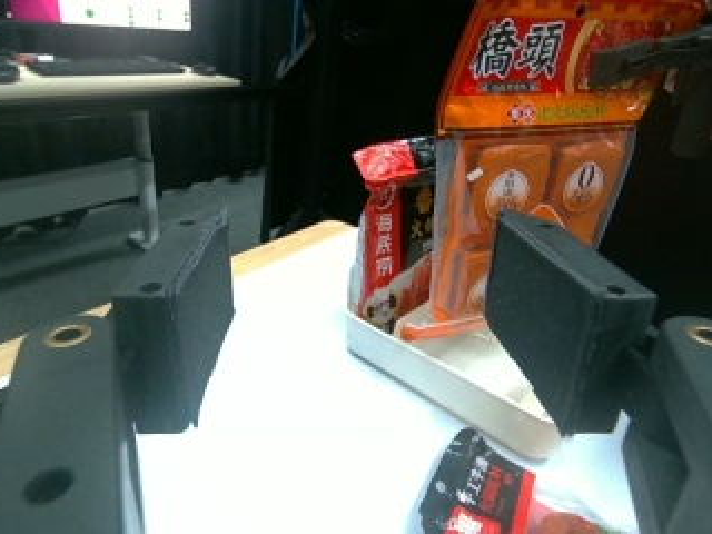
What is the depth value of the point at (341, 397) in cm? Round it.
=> 43
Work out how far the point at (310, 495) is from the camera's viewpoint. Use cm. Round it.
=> 34
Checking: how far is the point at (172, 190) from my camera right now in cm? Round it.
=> 253
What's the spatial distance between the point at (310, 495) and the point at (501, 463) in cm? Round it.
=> 15
